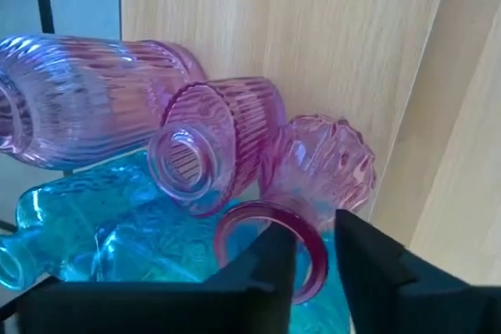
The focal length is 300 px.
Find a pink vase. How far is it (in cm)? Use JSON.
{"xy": [223, 118], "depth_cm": 13.2}
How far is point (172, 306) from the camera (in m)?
0.035
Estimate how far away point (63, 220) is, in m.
0.153
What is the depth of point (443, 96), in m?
0.200
